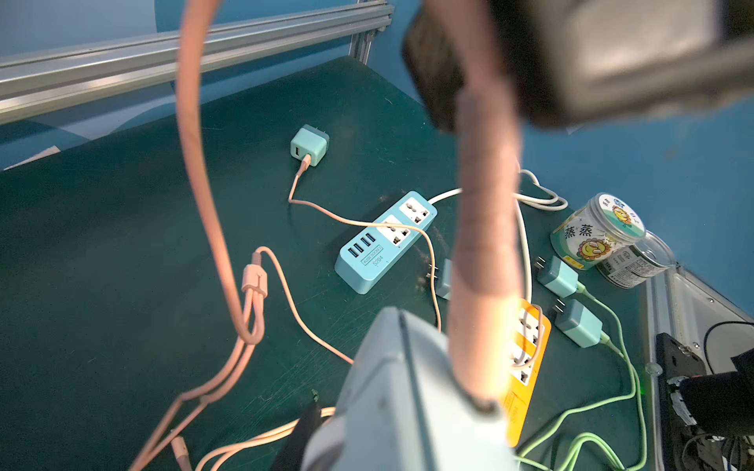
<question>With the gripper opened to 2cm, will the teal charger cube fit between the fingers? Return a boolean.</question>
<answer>false</answer>
